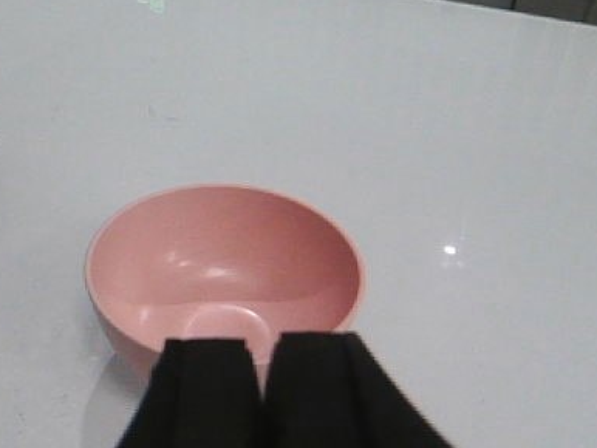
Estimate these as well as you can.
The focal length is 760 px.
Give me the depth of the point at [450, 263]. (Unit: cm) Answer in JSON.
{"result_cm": 48.0}

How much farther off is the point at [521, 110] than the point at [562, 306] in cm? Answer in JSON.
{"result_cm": 20.2}

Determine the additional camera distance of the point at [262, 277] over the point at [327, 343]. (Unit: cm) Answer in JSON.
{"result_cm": 31.1}

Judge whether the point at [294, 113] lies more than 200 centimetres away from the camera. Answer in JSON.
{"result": false}

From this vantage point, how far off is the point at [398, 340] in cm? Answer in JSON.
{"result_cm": 41.9}

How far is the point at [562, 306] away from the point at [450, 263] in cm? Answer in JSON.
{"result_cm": 6.6}

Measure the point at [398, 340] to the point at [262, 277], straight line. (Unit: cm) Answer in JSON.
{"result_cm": 8.1}

